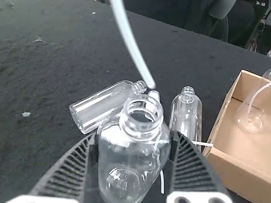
farthest of pixel <0, 94> and pixel <263, 201>	pixel <0, 94>
which farther pixel <107, 12> vs pixel <156, 91>	pixel <107, 12>
nearest pick (pixel <40, 59>, pixel <250, 84>)	pixel <250, 84>
pixel <129, 88> distance from viewpoint (cm)	31.2
